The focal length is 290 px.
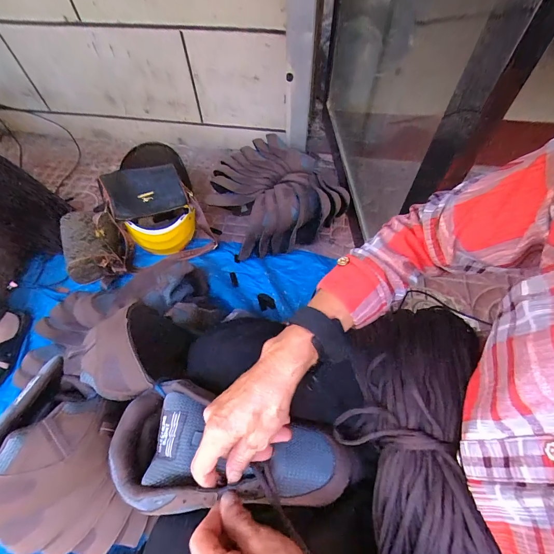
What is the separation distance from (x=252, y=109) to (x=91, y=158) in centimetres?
69.7

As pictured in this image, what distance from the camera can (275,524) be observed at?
0.281m

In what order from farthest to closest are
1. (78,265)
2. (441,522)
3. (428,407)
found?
(78,265)
(428,407)
(441,522)

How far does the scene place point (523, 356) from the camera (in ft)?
0.602

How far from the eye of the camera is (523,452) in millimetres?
183

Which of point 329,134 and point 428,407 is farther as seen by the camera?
point 329,134

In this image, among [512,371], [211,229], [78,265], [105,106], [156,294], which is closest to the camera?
[512,371]

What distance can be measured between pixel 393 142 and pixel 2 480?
1577 millimetres

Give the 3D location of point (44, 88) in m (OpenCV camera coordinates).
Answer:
(-0.899, -0.730, 1.142)

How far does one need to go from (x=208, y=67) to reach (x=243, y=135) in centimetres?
25.2

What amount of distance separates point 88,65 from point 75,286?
2.522 ft

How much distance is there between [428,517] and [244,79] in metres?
1.200

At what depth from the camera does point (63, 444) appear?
11.36 inches

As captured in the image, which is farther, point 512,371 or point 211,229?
point 211,229

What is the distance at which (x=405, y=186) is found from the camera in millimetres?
1075

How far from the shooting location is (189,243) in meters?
0.961

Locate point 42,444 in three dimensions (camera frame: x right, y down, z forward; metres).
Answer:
(-0.221, 0.158, 0.278)

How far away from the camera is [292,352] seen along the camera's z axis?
0.870ft

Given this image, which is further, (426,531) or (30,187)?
(30,187)

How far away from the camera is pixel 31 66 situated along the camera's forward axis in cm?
107.1

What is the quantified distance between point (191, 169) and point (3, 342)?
2.681 ft

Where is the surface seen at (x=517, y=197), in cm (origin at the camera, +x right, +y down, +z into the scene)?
(17.6, -5.8, 21.5)

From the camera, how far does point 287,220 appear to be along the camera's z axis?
90.3 centimetres
